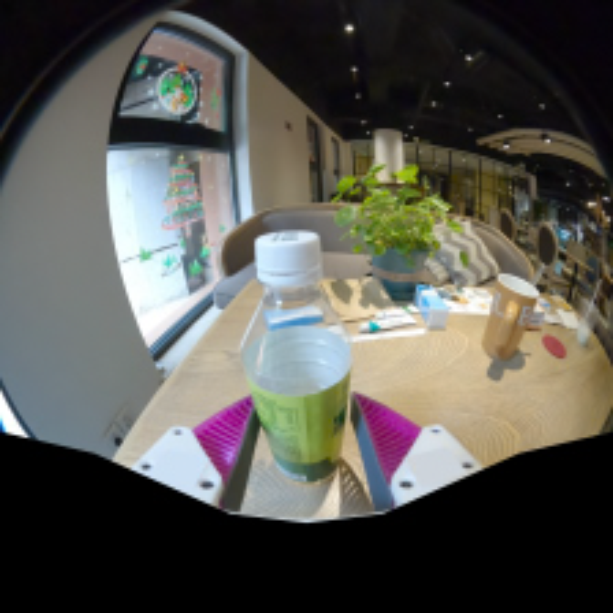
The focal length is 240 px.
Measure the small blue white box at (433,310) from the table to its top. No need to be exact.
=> Approx. 4 centimetres
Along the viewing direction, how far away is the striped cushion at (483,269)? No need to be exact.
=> Approx. 108 centimetres
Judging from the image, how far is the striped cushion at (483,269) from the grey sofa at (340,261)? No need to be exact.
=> Approx. 87 centimetres
